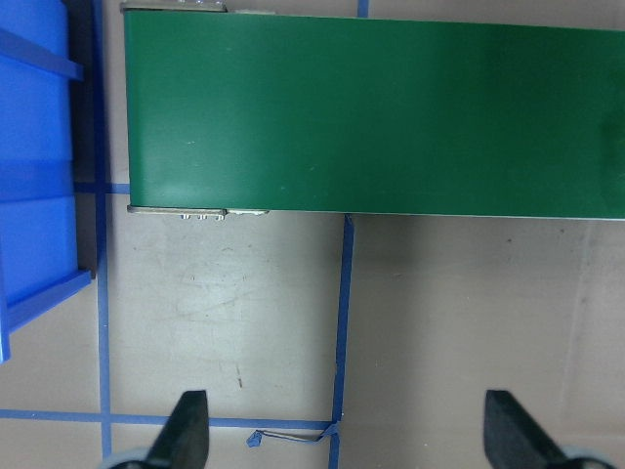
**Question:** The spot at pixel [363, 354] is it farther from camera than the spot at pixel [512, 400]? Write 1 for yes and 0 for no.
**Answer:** 1

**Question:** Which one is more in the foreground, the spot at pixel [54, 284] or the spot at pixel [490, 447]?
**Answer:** The spot at pixel [490, 447].

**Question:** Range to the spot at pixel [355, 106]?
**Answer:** 0.361 m or so.

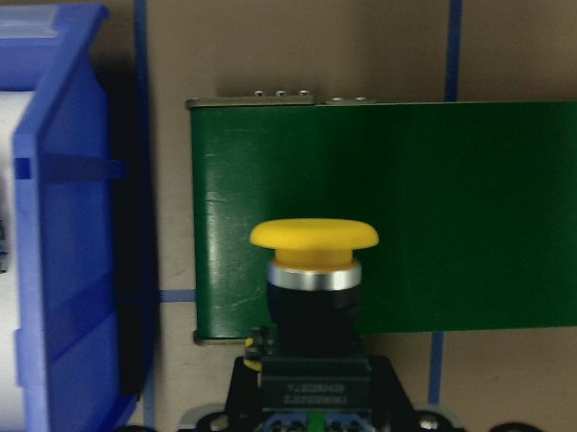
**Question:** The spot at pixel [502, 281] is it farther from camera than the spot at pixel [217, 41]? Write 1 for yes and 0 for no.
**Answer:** 0

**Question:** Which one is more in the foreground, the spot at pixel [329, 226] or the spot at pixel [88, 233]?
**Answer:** The spot at pixel [329, 226].

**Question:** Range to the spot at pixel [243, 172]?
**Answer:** 0.286 m or so.

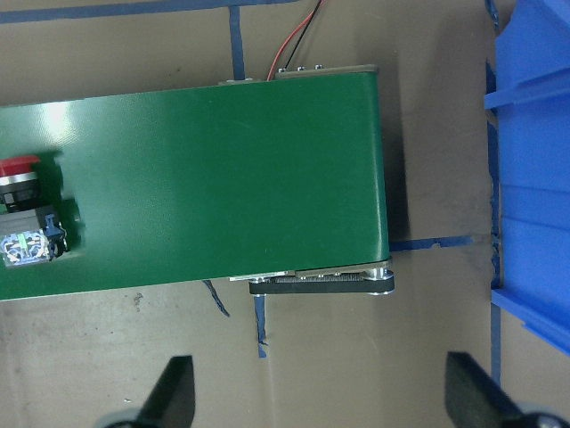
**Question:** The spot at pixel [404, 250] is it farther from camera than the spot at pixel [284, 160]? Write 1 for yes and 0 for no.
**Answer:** 1

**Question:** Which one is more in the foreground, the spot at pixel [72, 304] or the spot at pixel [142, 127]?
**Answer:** The spot at pixel [142, 127].

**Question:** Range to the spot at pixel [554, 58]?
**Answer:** 0.294 m or so.

